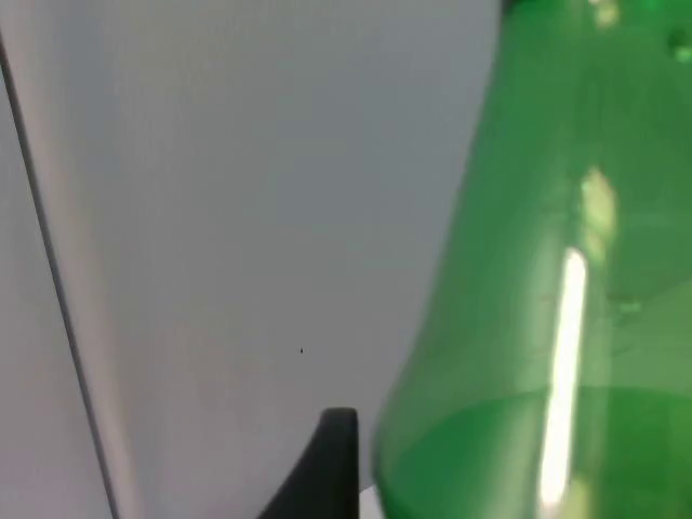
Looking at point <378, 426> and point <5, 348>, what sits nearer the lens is point <5, 348>.
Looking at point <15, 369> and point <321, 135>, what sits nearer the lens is point <15, 369>.
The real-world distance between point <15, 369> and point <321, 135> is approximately 17.8 cm.
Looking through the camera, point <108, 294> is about 28.8 cm away.
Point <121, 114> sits 27.8 cm from the camera.
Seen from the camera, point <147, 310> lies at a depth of 30.0 cm.
